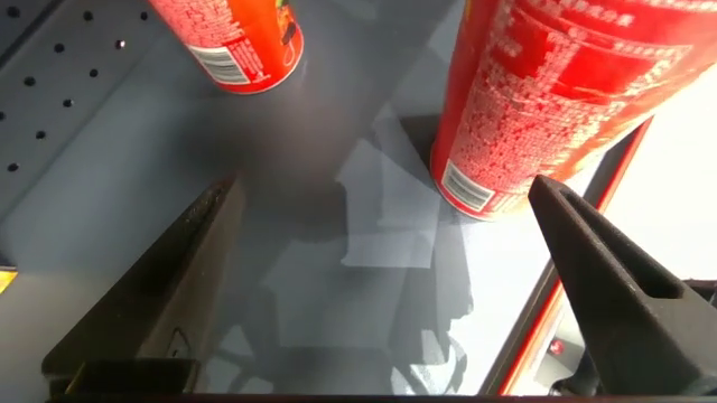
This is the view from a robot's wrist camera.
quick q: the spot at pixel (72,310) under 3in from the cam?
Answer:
No.
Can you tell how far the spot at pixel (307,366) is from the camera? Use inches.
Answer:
7.4in from the camera.
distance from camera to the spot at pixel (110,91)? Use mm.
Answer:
Looks like 243mm.
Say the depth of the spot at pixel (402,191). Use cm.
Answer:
Close to 21.0cm.
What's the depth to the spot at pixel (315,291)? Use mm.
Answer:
The camera is 198mm from the spot at pixel (315,291).
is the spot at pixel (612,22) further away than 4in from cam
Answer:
No.
